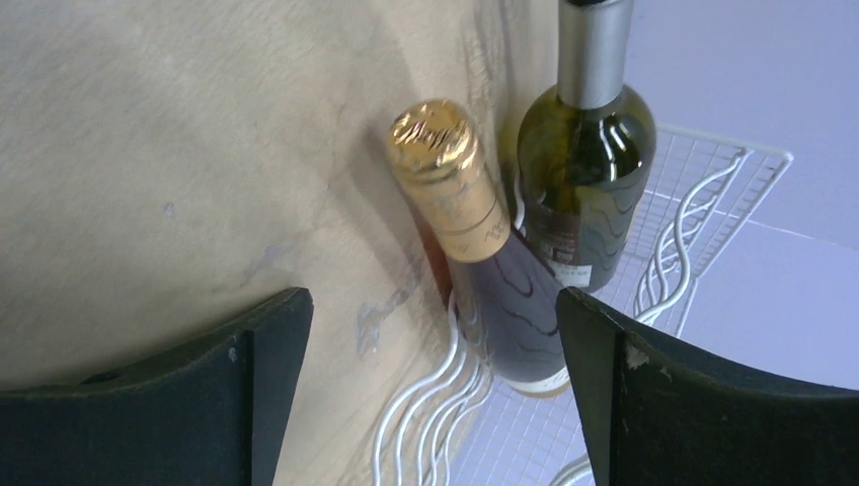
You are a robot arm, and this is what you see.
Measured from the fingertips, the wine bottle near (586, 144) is 11.9 centimetres away.
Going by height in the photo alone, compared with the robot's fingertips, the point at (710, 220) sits higher.
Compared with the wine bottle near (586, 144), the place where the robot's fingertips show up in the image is lower.
